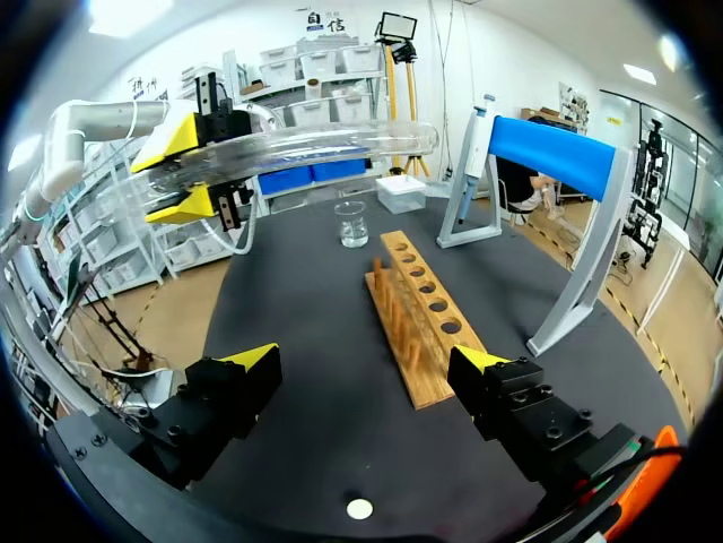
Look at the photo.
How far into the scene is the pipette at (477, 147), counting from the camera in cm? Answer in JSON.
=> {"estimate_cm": 31.2}
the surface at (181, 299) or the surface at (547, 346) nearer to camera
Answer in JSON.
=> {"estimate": "surface at (547, 346)"}
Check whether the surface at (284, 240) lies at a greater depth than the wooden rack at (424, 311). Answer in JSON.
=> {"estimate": true}
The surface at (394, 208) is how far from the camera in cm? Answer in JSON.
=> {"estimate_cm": 61.7}
